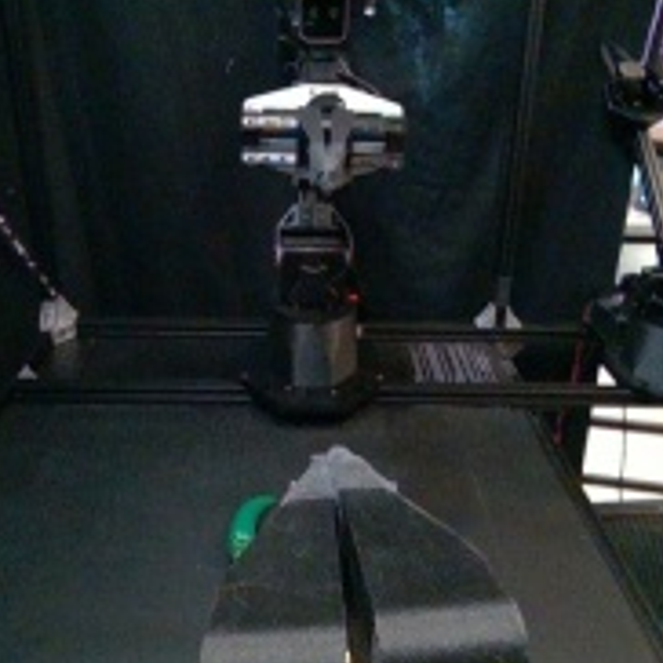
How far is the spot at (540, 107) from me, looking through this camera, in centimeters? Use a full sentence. The spot at (540, 107) is at a depth of 102.9 centimeters.
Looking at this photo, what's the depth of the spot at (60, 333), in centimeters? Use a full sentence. The distance from the camera to the spot at (60, 333) is 103.5 centimeters.
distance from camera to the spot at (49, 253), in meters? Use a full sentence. The spot at (49, 253) is at a depth of 1.034 meters.
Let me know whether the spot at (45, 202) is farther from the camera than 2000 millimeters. No
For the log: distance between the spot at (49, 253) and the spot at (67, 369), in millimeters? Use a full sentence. The distance from the spot at (49, 253) to the spot at (67, 369) is 183 millimeters.
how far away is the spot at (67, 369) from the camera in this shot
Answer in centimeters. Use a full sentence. The z-distance from the camera to the spot at (67, 369) is 96.5 centimeters.
